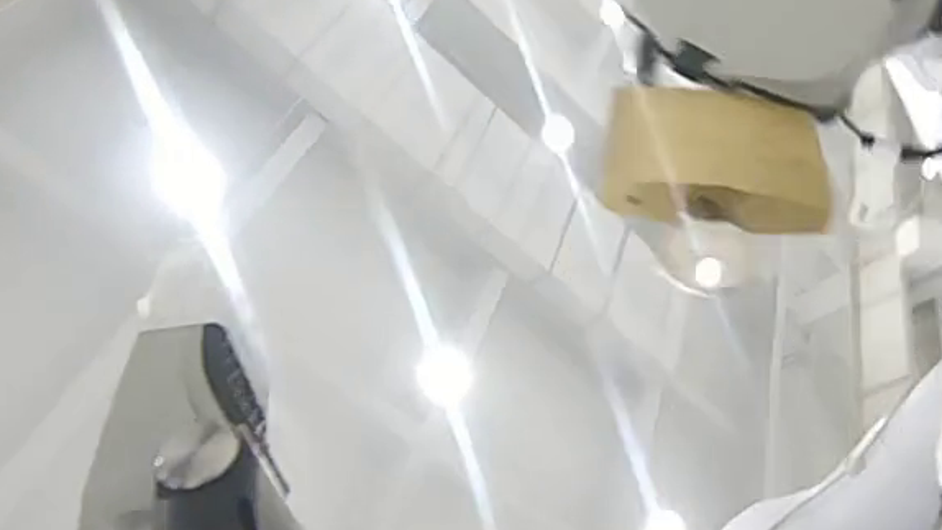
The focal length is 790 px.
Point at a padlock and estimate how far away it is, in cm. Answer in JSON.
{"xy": [722, 161], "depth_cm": 15.4}
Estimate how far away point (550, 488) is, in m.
4.108
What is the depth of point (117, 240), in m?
3.261
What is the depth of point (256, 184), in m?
3.776
